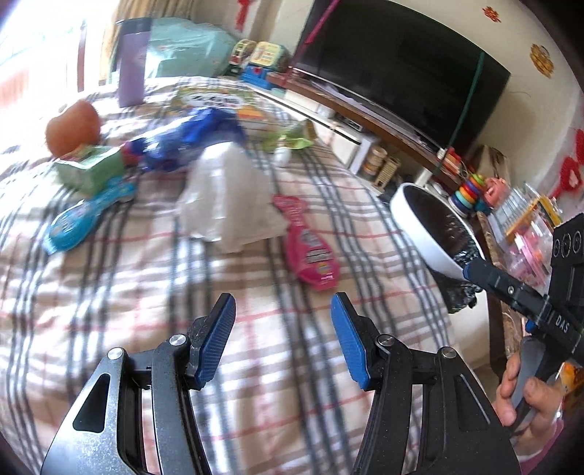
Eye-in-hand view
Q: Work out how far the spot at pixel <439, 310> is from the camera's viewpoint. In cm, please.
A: 20.0 cm
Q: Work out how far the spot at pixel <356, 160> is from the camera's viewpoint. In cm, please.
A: 113.1 cm
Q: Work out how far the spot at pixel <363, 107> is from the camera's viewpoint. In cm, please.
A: 100.7 cm
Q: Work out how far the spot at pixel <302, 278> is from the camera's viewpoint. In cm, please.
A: 17.9 cm
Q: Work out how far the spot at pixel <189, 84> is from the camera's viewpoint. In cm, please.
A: 41.6 cm
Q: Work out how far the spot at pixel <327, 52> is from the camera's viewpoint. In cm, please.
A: 101.8 cm
